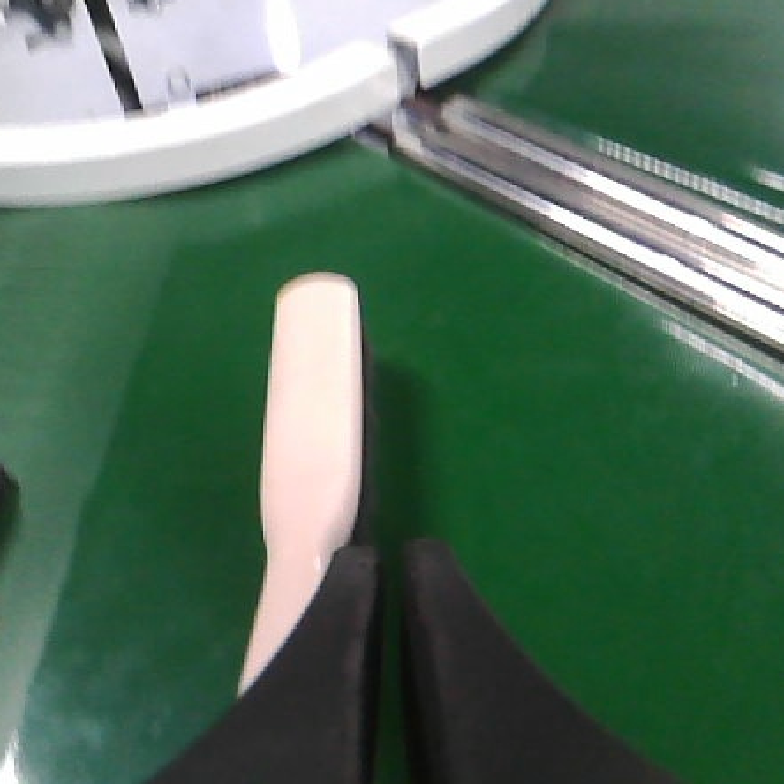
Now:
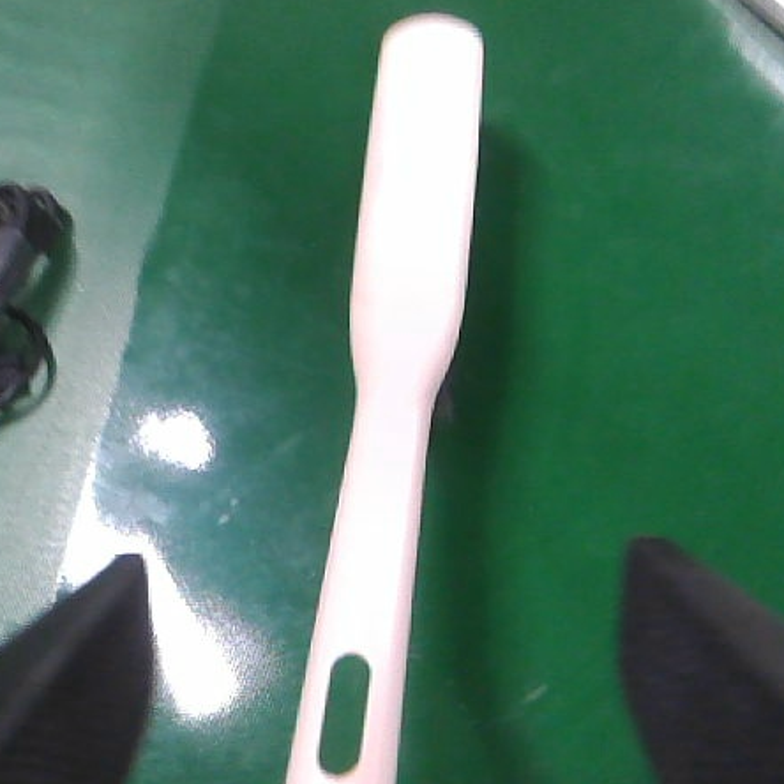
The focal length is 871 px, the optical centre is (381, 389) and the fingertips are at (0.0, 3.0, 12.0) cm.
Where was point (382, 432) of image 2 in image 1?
[287, 579]
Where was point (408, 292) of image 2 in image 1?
[307, 471]
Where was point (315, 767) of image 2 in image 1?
out of view
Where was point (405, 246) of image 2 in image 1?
[302, 437]
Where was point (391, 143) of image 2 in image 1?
[287, 365]
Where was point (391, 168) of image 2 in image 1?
[287, 382]
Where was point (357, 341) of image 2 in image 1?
[266, 518]
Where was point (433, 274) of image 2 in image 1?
[327, 454]
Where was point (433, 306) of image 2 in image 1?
[330, 481]
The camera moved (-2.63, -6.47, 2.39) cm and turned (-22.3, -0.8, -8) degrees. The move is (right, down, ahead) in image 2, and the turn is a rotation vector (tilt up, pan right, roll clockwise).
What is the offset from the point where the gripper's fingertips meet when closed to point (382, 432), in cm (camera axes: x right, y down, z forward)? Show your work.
Match in image 1: (287, 579)
Lens distortion: small
Corrected for the turn = (287, 579) rotated by (22.3, 0.8, 8) degrees = (298, 222)
Disparity in y = 222 - 432 = -210 px
Pixels from centre = 222 - 389 = -167 px
Depth = (focal length * move down - pixels from centre * move ahead) / disparity = (871 * (-6.47) - (-167) * 2.39) / (-210) = (-5635.37 - (-399.13)) / (-210) = -5236.24 / (-210) = 24.9 cm
Right of the camera = (x - centre x) * depth / focal length = (382 - 381) * 24.9 / 871 = 0.0 cm
Down from the camera = (y - centre y) * depth / focal length = (432 - 389) * 24.9 / 871 = 1.2 cm
Offset = (right, down, depth) - fingertips = (0.0, 1.2, 24.9) - (0.0, 3.0, 12.0) = (0.0, -1.8, 12.9) cm
Would the fingertips close on that exact spot? no
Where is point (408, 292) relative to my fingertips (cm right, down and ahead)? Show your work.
Match in image 1: (307, 471)
Lens distortion: small
Corrected for the turn = (307, 471) rotated by (22.3, 0.8, 8) degrees = (330, 114)
Disparity in y = 114 - 292 = -178 px
Pixels from centre = 114 - 389 = -275 px
Depth = (focal length * move down - pixels from centre * move ahead) / disparity = (871 * (-6.47) - (-275) * 2.39) / (-178) = (-5635.37 - (-657.25)) / (-178) = -4978.12 / (-178) = 28.0 cm
Right of the camera = (x - centre x) * depth / focal length = (408 - 381) * 28.0 / 871 = 0.9 cm
Down from the camera = (y - centre y) * depth / focal length = (292 - 389) * 28.0 / 871 = -3.1 cm
Offset = (right, down, depth) - fingertips = (0.9, -3.1, 28.0) - (0.0, 3.0, 12.0) = (0.9, -6.1, 16.0) cm
Would the fingertips close on that exact spot? no
